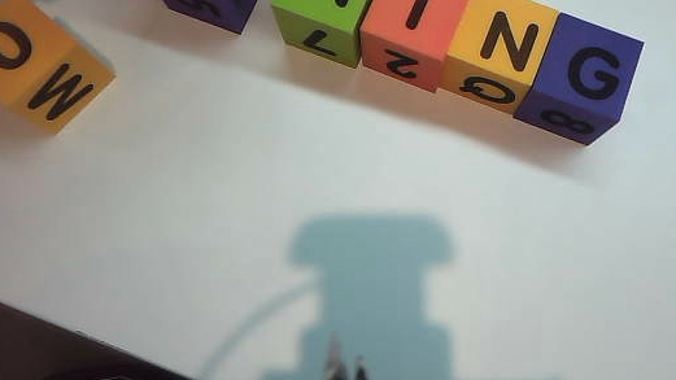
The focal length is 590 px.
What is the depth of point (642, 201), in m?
0.37
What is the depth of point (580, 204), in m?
0.36
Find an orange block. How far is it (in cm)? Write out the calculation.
Position in the image: (418, 4)
Edge pixels: (370, 7), (451, 38)
Size in the image = √((451 - 370)² + (38 - 7)²) = 87 px
Real size ≈ 4.9 cm
Depth = focal length · real size / size in the image = 590 · 4.9 / 87 = 33.2 cm
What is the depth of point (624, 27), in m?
0.40
